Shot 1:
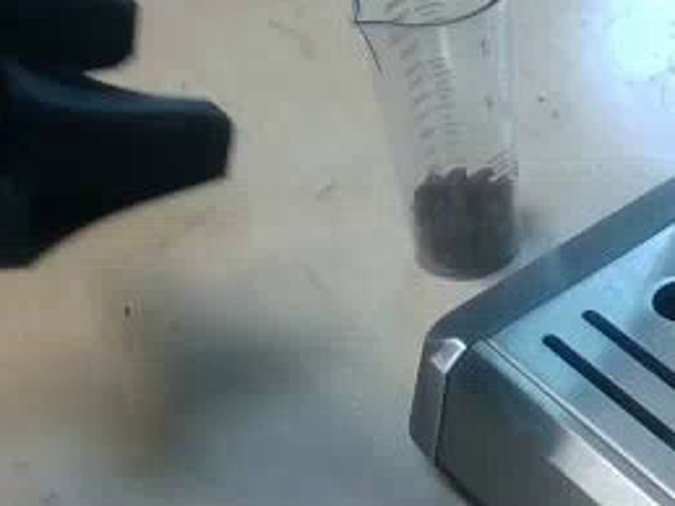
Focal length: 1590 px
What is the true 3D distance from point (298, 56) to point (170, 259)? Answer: 13.4 centimeters.
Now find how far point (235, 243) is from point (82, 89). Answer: 19.3 centimeters.
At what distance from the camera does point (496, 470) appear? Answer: 47.5 centimeters.
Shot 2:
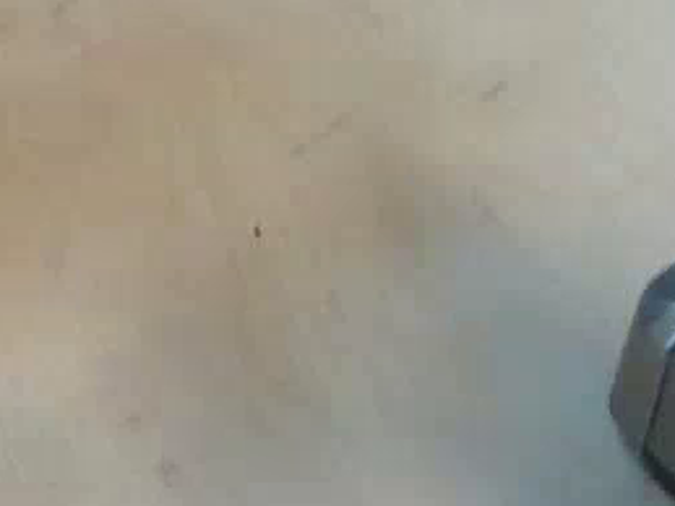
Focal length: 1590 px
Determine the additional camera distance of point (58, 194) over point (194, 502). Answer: 9.8 centimeters.
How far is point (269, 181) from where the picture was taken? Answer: 52.3 centimeters.
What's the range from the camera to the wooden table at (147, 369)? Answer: 47.6 centimeters.
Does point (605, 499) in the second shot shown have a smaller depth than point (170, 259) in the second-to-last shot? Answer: Yes.
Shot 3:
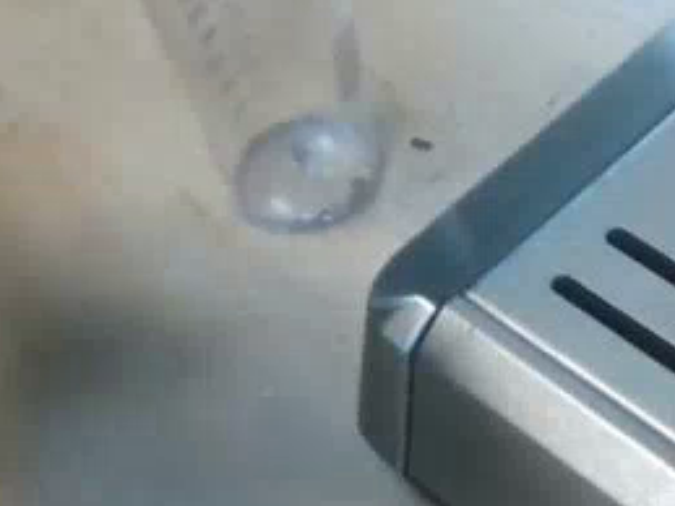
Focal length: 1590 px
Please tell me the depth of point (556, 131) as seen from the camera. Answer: 34.3 centimeters.
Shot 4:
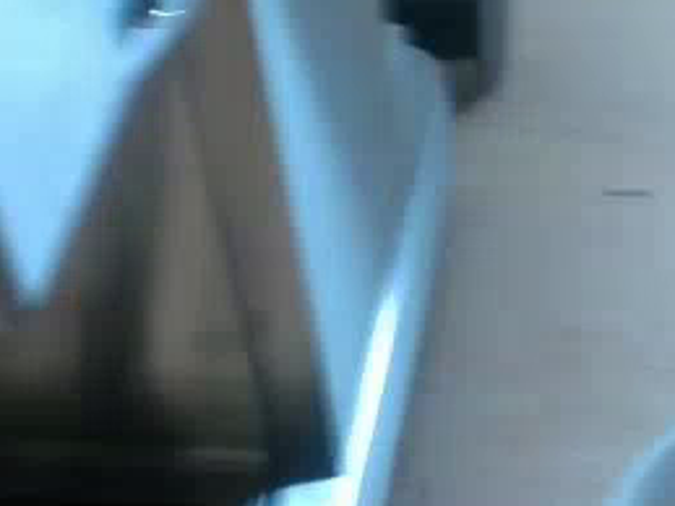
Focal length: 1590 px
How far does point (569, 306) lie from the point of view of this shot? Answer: 52.9 centimeters.
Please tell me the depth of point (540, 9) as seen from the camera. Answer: 64.2 centimeters.
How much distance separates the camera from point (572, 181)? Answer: 57.1 centimeters.
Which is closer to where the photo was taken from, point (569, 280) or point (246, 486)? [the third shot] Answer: Point (569, 280).
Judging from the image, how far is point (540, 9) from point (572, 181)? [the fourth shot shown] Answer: 10.0 centimeters.
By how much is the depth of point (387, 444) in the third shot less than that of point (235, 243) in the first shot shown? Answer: 28.1 centimeters.
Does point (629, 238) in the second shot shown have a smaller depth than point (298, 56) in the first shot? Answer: Yes.
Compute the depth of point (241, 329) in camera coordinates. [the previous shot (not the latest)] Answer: 39.2 centimeters.
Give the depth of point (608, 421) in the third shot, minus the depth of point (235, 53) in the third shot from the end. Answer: -28.2 centimeters.
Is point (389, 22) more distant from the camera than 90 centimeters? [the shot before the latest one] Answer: No.
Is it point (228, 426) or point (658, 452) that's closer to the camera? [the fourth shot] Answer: Point (658, 452).
